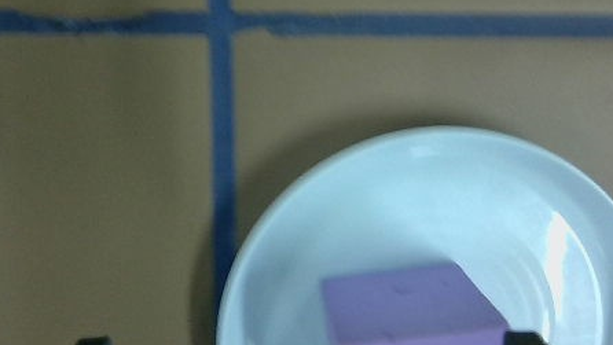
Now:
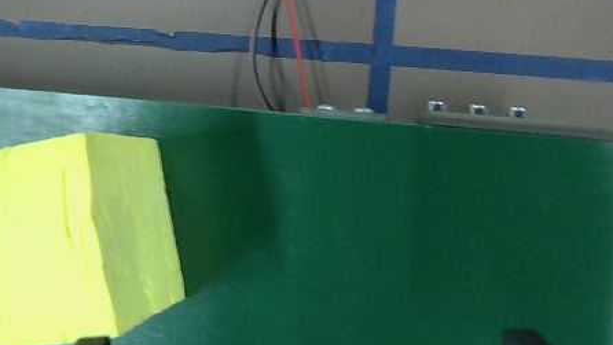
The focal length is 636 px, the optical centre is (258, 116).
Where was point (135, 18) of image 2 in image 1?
out of view
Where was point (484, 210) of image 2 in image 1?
out of view
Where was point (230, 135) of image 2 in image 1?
out of view
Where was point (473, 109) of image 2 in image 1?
out of view
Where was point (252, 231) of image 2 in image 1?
out of view
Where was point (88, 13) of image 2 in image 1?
out of view
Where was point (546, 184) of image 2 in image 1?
out of view
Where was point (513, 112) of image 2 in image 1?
out of view
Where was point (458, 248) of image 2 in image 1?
out of view
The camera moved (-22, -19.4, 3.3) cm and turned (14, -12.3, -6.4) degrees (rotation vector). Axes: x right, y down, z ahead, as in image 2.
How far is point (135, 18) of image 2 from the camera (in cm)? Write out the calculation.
Match in image 1: out of view, so can't triangulate
Depth ≈ 33.7 cm
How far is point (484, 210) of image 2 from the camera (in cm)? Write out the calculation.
Match in image 1: out of view, so can't triangulate
Depth ≈ 22.7 cm
